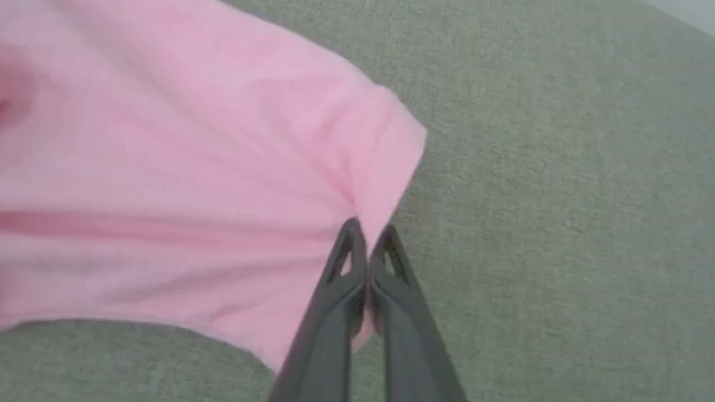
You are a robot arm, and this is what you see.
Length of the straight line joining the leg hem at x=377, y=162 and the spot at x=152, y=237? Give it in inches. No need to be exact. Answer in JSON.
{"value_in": 3}

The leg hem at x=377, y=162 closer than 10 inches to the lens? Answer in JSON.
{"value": true}

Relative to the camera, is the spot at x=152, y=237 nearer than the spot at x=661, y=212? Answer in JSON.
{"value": true}

